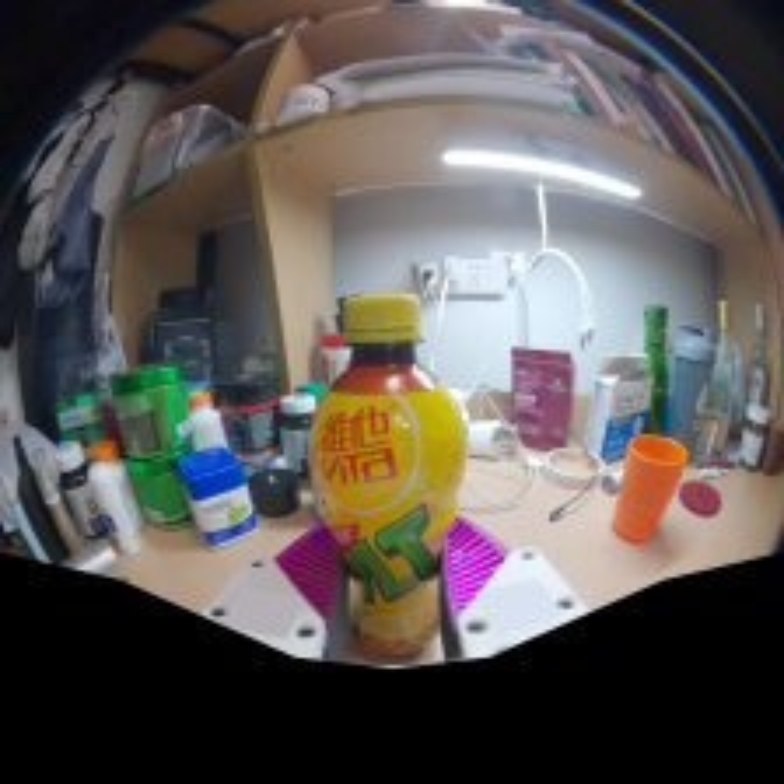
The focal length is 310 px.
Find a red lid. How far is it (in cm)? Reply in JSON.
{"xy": [334, 337], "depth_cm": 46.1}
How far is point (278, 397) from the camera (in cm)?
39.5
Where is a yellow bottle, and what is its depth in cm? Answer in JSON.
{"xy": [386, 460], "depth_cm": 8.1}
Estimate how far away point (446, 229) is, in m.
0.57
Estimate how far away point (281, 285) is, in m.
0.38
